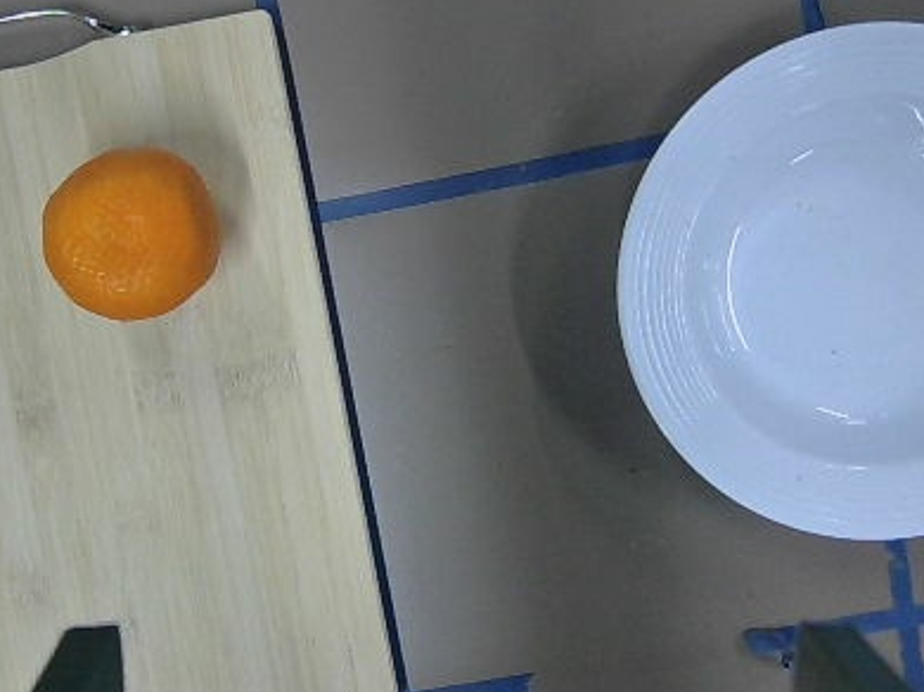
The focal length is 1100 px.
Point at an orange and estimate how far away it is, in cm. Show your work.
Location: (129, 223)
Edge pixels: (43, 233), (219, 233)
Apparent size = 219 − 43 = 176 px
Real size ≈ 6.9 cm
Depth = focal length × real size / apparent size = 1100 × 6.9 / 176 = 43.1 cm
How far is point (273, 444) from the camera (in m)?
0.508
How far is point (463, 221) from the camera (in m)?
0.507
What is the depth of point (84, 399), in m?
0.509
